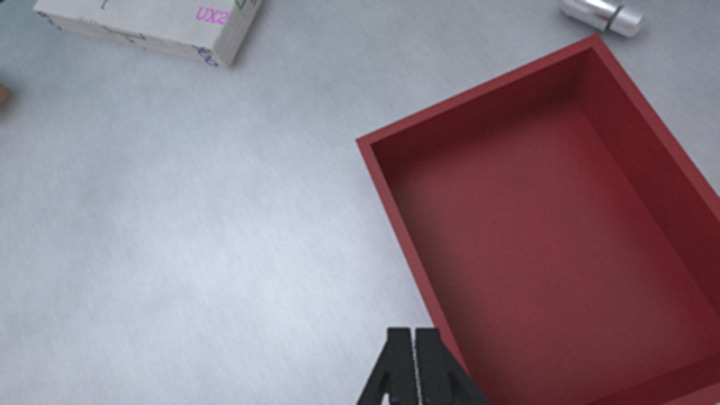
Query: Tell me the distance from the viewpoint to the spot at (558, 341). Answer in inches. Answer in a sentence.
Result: The spot at (558, 341) appears at a camera distance of 7.3 in.
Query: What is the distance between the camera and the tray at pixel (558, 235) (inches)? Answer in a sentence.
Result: The distance from the camera to the tray at pixel (558, 235) is 7.8 in.
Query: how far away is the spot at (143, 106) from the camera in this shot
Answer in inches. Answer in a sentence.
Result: The distance between the camera and the spot at (143, 106) comes out to 10.7 in.
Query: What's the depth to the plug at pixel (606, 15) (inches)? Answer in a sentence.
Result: The z-distance from the camera to the plug at pixel (606, 15) is 8.4 in.
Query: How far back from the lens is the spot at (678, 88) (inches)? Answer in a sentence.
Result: In camera coordinates, the spot at (678, 88) has a depth of 8.3 in.
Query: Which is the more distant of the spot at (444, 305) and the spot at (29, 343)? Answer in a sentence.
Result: Of the spot at (444, 305) and the spot at (29, 343), the more distant from the viewpoint is the spot at (29, 343).
